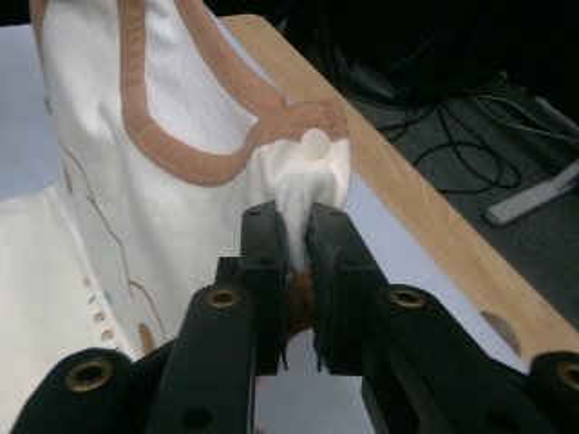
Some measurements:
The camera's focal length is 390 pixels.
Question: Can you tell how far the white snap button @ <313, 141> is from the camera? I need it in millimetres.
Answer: 118 millimetres

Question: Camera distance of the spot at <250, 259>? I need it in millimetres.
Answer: 80 millimetres

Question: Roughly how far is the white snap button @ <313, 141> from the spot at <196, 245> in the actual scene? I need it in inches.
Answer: 2.9 inches

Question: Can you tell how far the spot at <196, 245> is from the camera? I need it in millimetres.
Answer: 164 millimetres

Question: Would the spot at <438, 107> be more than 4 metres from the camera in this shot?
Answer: no

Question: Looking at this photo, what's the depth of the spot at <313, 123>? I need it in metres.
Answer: 0.118 metres

